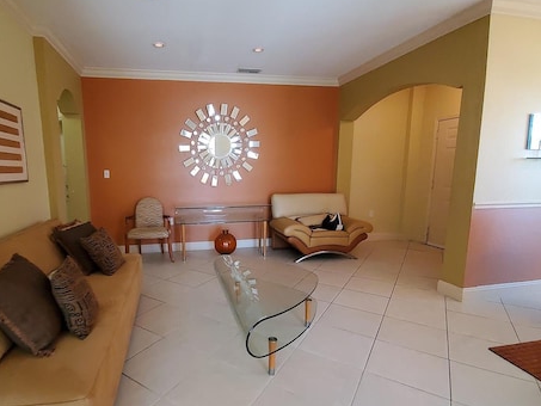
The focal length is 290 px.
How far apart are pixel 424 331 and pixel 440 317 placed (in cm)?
36

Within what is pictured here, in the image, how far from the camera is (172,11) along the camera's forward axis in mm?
2338

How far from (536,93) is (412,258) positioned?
88.3 inches

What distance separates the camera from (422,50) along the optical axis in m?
3.29

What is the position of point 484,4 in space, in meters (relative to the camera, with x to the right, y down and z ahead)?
(1.70, -1.62, 2.66)

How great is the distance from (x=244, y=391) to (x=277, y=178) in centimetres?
336

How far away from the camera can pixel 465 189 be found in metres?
3.00

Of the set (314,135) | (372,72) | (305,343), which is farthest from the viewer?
(314,135)

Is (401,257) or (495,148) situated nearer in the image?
(495,148)

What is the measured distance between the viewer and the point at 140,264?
2606 mm

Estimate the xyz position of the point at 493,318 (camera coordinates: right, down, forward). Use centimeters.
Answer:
(182, 96, 276)

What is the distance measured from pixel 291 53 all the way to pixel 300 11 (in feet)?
3.21

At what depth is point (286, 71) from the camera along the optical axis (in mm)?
4173

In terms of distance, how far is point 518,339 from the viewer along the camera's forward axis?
244cm

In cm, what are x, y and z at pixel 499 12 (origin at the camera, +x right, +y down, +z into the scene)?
(183, -156, 270)

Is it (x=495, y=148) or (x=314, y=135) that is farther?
(x=314, y=135)

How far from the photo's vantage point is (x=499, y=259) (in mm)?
3168

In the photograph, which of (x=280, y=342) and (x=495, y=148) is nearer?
(x=280, y=342)

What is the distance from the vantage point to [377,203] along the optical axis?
5219 mm

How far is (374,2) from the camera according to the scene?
2479mm

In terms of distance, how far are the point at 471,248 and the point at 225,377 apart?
2.53m

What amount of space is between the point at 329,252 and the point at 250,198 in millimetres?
1393

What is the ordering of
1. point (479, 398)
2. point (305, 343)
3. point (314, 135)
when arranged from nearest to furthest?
point (479, 398) < point (305, 343) < point (314, 135)
